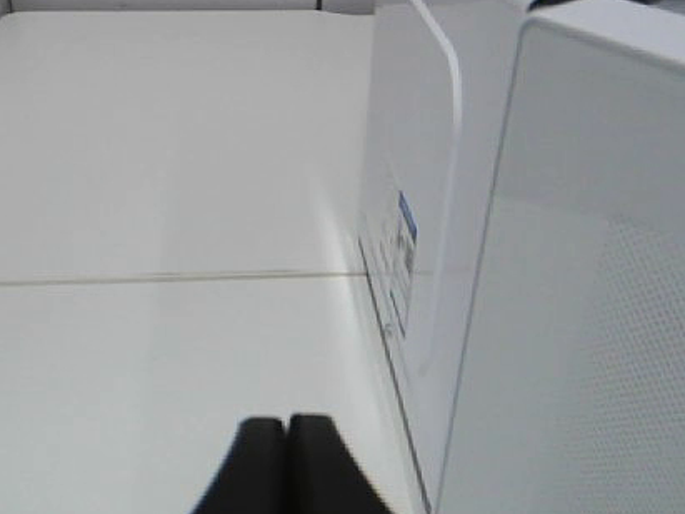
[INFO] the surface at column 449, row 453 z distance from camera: 333 mm
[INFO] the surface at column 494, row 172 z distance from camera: 266 mm
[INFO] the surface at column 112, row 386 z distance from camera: 482 mm
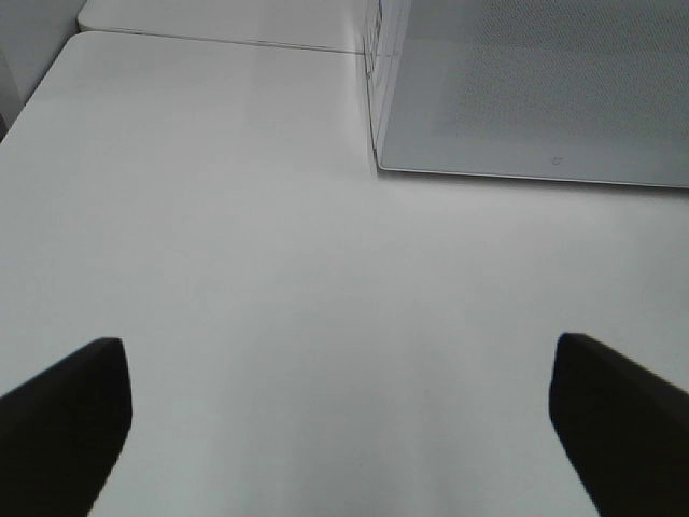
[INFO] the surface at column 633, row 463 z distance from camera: 93 mm
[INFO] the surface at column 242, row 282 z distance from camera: 448 mm
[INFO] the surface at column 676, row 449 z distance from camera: 82 mm
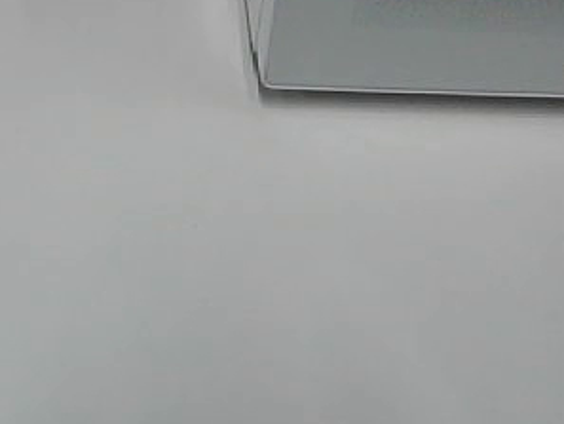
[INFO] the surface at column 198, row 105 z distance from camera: 514 mm
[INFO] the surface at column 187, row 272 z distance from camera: 433 mm
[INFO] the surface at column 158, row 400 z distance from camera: 385 mm
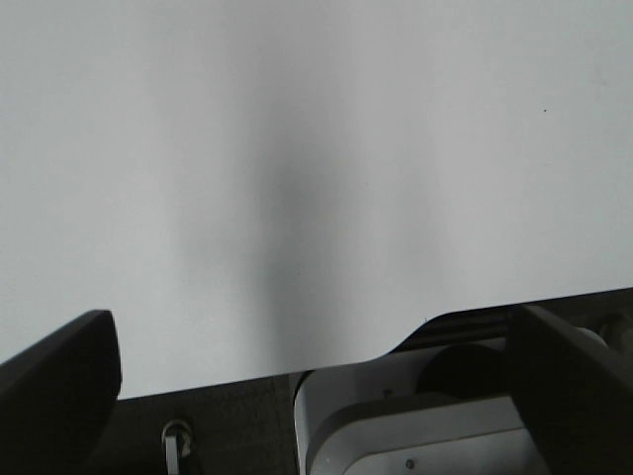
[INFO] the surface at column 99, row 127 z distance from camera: 286 mm
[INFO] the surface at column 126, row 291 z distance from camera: 288 mm
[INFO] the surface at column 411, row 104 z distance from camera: 306 mm
